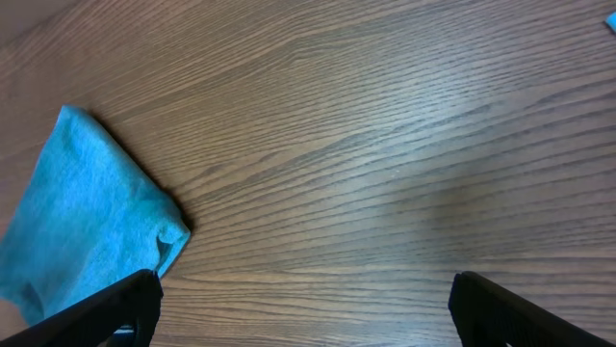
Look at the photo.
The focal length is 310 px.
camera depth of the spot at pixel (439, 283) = 26.4 centimetres
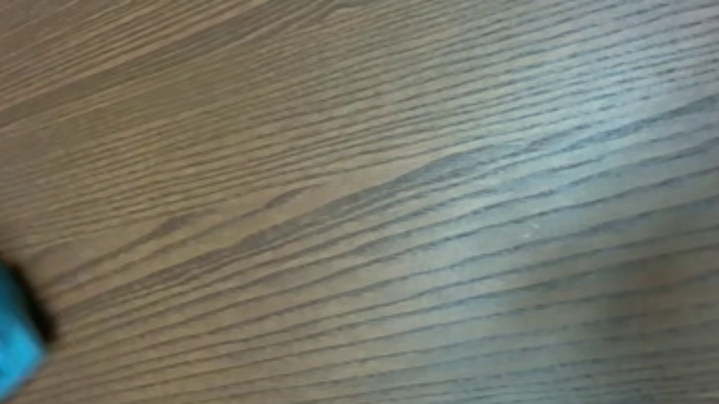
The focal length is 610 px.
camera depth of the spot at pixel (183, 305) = 34.3 centimetres
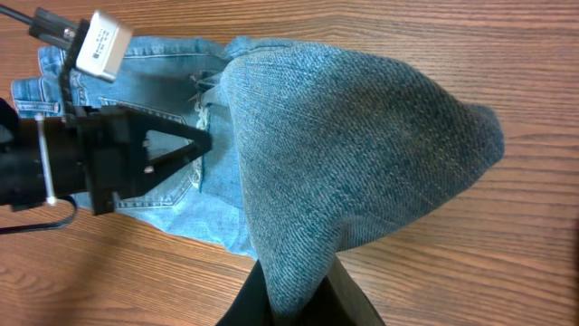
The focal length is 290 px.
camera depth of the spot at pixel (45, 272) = 45.1 centimetres
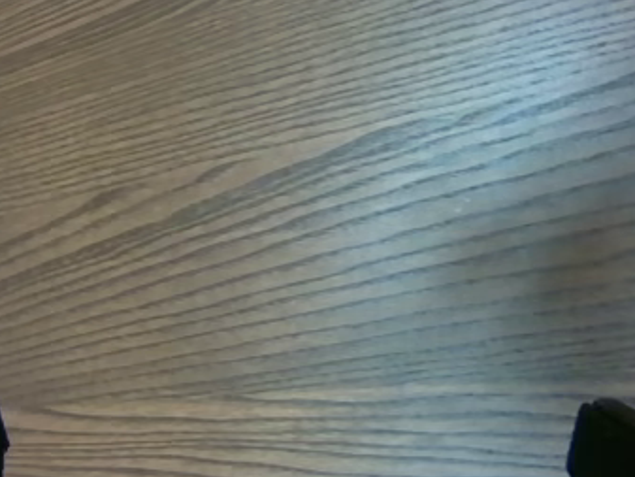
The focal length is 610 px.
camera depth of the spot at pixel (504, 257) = 27.2 centimetres
